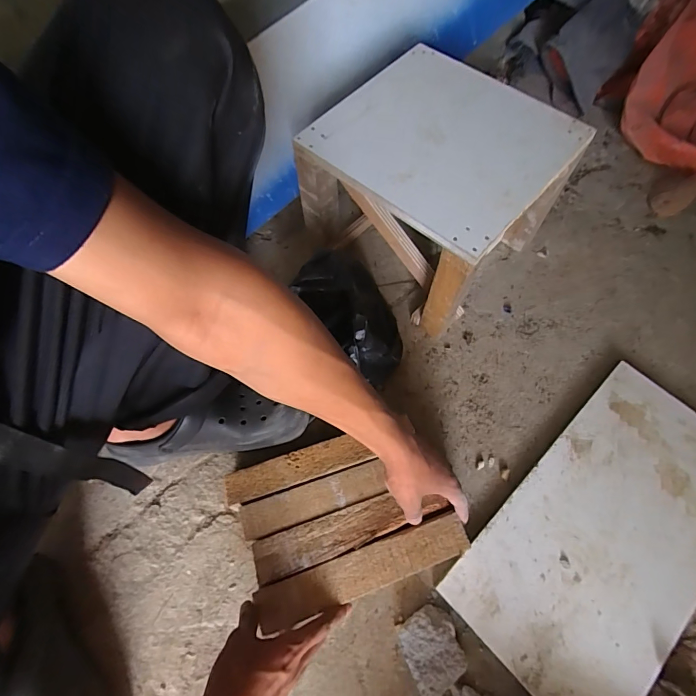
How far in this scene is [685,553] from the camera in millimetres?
464

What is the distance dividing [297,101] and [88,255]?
0.61 meters

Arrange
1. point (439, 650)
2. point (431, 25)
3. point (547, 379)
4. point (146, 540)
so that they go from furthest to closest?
point (431, 25) → point (547, 379) → point (146, 540) → point (439, 650)

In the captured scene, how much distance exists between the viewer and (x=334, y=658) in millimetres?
448

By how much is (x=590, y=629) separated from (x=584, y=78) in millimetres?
969

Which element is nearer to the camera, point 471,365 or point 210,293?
point 210,293

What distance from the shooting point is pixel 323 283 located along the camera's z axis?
479mm

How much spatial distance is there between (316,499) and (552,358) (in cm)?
41.3

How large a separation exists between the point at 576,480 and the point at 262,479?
16.10 inches

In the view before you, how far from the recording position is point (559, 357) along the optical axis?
598mm

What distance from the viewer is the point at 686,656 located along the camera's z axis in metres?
0.44

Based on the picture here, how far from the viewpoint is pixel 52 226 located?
0.556 feet

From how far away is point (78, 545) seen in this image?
0.50m

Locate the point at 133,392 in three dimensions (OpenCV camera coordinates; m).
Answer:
(-0.227, 0.047, 0.409)

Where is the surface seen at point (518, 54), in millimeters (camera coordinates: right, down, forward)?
(386, -664, 871)

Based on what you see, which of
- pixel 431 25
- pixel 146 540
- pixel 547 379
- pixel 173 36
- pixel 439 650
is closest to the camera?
pixel 173 36

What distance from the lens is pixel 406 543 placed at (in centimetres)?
45.4

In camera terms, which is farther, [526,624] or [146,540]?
[146,540]

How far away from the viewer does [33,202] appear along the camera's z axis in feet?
0.54

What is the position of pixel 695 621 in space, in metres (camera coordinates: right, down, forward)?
(0.413, 0.325, 0.455)

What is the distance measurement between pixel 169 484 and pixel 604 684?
56.6 centimetres

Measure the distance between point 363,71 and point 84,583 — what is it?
0.93 metres

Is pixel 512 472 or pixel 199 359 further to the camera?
pixel 512 472
